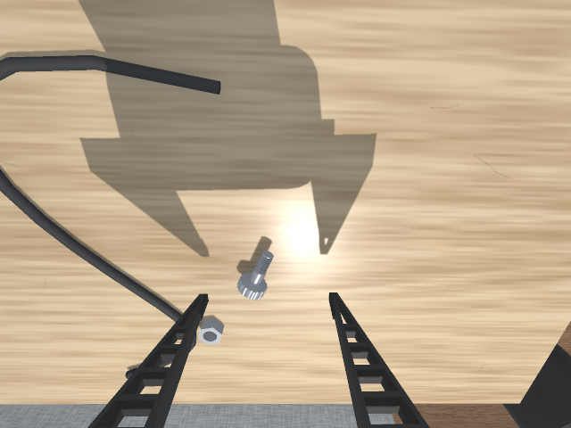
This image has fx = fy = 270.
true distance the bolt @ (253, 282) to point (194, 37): 5.4 inches
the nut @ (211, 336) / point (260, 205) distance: 4.5 inches
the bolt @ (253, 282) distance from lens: 6.7 inches
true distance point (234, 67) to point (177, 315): 6.6 inches
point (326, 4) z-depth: 4.9 inches
